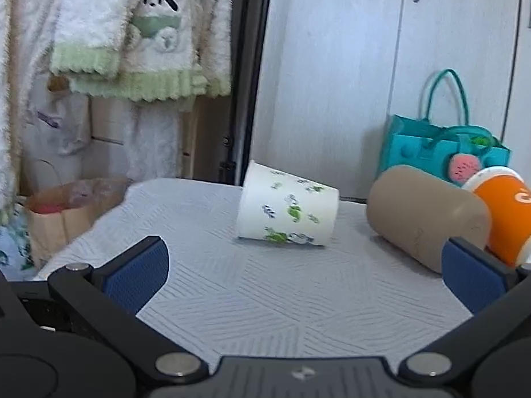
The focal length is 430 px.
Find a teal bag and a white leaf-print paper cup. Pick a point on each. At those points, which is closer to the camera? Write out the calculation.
Teal bag: pixel (420, 145), depth ~ 90.5 cm
White leaf-print paper cup: pixel (284, 207), depth ~ 34.4 cm
Comparison: 34.4 < 90.5
Closer to the camera: white leaf-print paper cup
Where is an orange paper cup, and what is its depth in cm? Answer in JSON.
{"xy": [525, 233], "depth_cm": 33.8}
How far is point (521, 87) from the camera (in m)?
1.090
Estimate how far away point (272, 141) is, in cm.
109.5
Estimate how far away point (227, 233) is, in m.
0.370
